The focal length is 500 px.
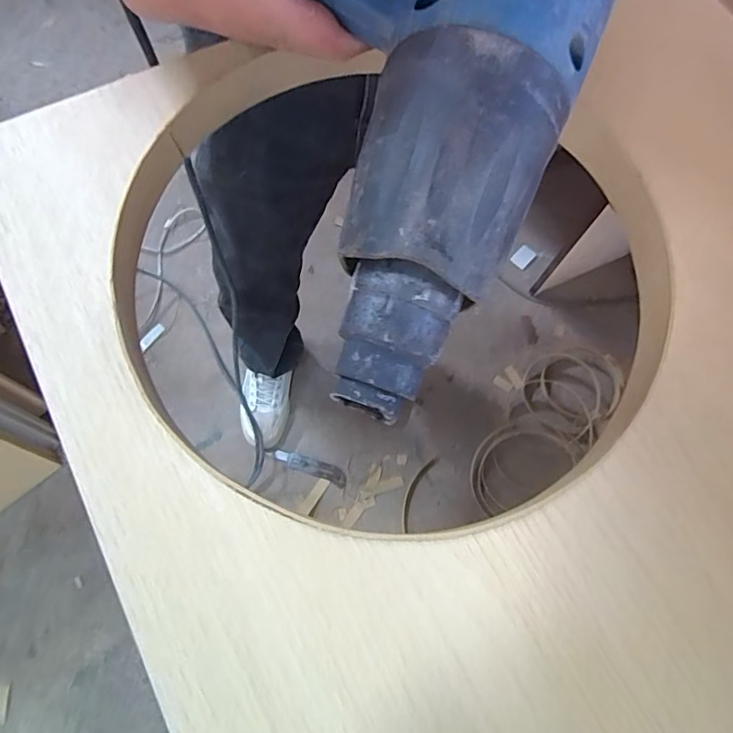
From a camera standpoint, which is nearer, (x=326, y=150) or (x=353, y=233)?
(x=353, y=233)

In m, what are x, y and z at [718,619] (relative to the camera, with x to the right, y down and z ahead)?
(0.115, 0.082, 0.163)

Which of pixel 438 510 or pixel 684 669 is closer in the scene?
pixel 684 669

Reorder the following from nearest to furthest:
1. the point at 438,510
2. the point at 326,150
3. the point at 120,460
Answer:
the point at 120,460 → the point at 326,150 → the point at 438,510

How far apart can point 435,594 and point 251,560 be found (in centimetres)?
6.1

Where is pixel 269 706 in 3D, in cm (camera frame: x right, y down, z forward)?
(-2.9, 10.2, 15.0)

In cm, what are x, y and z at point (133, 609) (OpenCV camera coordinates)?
(-7.3, 7.6, 15.7)

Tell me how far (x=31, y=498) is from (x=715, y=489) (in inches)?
48.47

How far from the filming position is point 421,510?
41.53 inches

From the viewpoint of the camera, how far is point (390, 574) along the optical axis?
0.535 feet

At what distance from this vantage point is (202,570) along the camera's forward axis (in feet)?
0.527

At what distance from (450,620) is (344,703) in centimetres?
4.0

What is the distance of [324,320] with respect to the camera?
1.172 metres

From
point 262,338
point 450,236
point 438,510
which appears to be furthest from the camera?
point 438,510

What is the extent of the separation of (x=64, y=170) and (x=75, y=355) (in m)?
0.083

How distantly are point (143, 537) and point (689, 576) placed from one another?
0.181 meters

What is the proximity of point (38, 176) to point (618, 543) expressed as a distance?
26.1cm

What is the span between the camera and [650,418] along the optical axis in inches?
7.07

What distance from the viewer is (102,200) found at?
198mm

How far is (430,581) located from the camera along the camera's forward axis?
0.533 ft

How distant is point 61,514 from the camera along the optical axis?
106.2 centimetres

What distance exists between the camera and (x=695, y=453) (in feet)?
0.585
